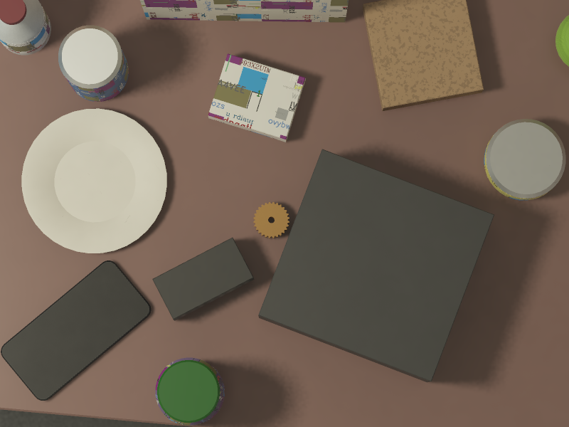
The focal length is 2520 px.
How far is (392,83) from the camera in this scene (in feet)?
8.828

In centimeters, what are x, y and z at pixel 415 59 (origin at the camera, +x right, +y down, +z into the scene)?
(13.9, -16.4, 269.3)

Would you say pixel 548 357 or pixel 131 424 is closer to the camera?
pixel 548 357

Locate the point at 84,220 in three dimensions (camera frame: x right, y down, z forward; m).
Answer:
(-0.215, 0.008, 2.705)

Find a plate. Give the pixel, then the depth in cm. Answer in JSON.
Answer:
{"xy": [94, 181], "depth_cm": 270.8}

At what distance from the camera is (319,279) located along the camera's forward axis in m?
2.621

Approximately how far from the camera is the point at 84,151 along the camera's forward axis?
2.711 meters

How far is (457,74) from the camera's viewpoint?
8.830ft

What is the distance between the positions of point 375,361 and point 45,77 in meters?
0.469

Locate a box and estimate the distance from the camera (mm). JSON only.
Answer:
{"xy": [257, 97], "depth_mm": 2691}

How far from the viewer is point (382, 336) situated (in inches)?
103.01

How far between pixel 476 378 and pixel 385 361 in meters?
0.132

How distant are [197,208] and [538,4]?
1.407 ft

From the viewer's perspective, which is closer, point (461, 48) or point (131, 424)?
point (461, 48)

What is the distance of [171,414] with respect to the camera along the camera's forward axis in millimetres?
2580

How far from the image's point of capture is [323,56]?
2723 millimetres

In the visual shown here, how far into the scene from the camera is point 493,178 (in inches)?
105.53

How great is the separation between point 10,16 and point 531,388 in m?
0.678
